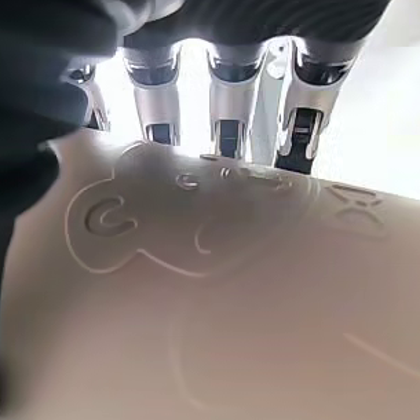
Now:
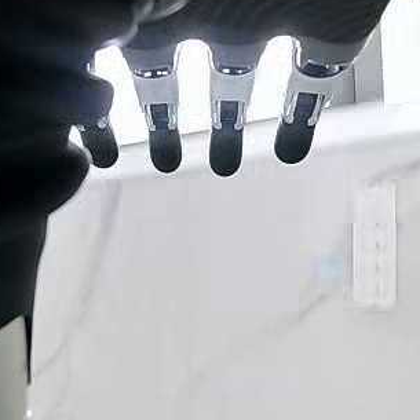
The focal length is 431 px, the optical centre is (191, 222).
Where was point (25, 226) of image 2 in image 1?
on the gripper
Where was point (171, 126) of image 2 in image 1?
moved
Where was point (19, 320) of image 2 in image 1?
on the gripper
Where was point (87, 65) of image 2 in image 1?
on the gripper
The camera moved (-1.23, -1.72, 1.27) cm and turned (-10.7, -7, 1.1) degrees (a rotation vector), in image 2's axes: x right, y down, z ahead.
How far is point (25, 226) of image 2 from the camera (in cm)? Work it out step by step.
Same point in image 1: it moves with the camera, so can't triangulate
Depth by eye ~ 6.6 cm
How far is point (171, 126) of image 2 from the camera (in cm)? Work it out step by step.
Same point in image 1: it moved, so can't triangulate
Depth by eye ~ 16.3 cm
